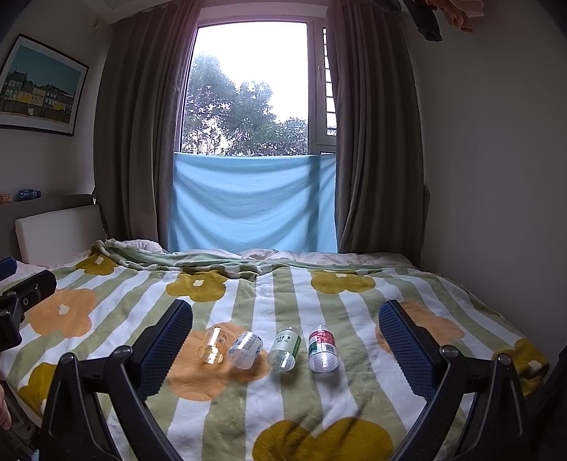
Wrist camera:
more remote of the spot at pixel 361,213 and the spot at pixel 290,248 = the spot at pixel 290,248
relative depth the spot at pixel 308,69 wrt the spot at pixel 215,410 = 88.2 cm
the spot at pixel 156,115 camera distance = 102.8 cm
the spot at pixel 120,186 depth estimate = 108.6 cm
